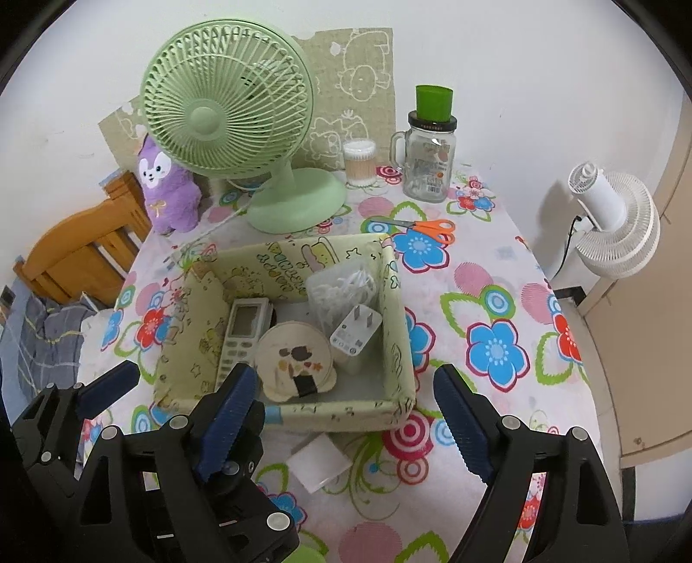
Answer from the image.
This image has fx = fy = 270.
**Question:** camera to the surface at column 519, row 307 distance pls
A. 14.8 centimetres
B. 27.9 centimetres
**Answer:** B

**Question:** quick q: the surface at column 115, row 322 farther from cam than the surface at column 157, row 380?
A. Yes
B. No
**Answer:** A

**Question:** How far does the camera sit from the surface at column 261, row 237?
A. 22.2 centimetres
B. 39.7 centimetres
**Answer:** B

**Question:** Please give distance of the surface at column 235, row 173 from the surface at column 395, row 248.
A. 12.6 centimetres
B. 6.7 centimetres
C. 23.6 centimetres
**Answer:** C

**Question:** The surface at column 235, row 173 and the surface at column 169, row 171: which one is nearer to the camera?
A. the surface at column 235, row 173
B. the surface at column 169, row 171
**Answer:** A

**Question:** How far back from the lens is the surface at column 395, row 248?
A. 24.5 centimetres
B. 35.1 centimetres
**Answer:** B

